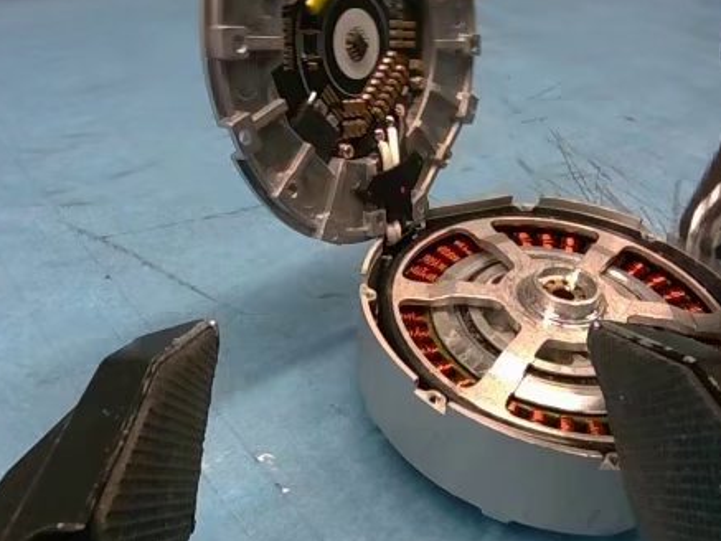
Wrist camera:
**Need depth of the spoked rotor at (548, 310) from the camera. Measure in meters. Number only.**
0.154

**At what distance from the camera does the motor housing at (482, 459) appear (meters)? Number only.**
0.131

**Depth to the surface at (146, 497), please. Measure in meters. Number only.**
0.071

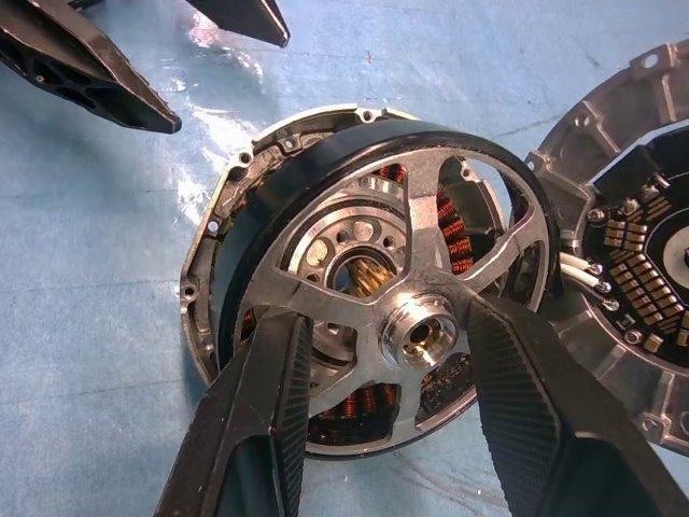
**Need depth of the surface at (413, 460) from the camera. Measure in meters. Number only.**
0.148

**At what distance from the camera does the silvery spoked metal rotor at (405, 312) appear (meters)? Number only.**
0.089

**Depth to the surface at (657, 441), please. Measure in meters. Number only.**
0.111

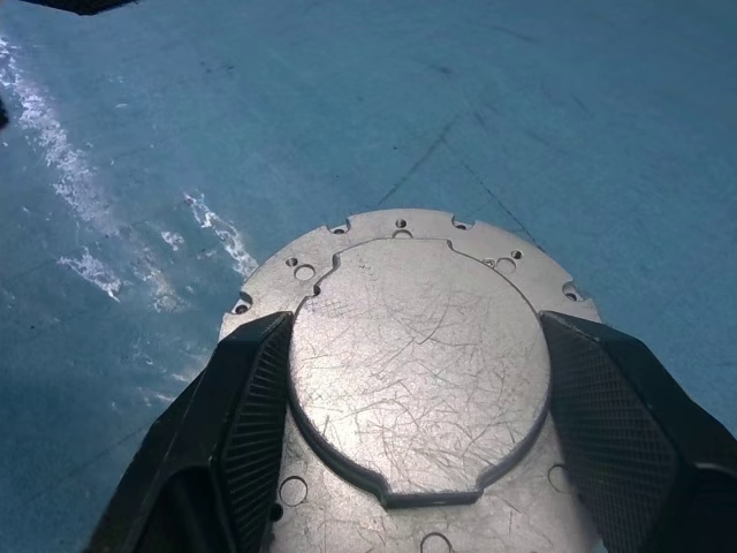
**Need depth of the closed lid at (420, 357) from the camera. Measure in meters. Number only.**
0.094

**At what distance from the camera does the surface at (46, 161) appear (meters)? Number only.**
0.160

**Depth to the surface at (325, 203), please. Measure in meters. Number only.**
0.159

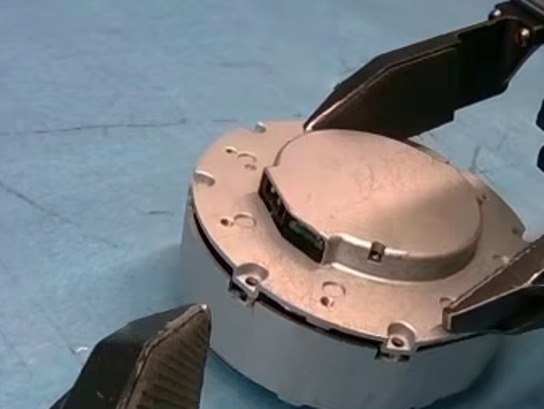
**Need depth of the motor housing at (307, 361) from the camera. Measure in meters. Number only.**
0.147

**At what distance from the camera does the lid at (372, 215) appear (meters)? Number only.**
0.159

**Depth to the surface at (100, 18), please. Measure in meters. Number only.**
0.334

